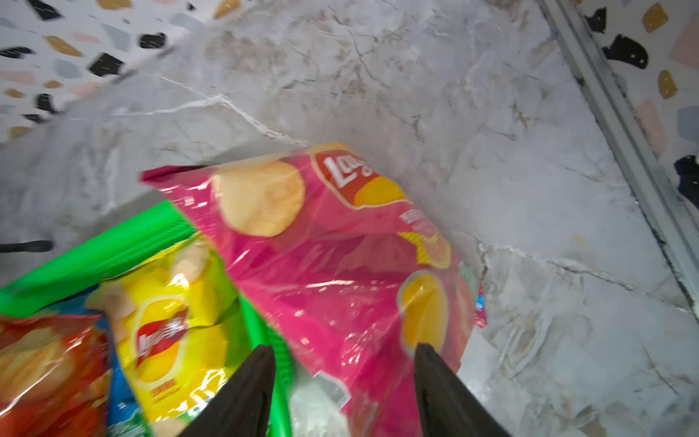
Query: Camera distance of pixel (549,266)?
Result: The depth is 24.6 cm.
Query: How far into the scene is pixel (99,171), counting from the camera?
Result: 40.7 cm from the camera.
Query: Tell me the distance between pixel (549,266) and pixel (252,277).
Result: Looks like 28.0 cm.
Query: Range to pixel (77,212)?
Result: Depth: 40.8 cm.
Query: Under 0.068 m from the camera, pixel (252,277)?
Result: Nope
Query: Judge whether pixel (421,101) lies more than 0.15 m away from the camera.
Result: Yep
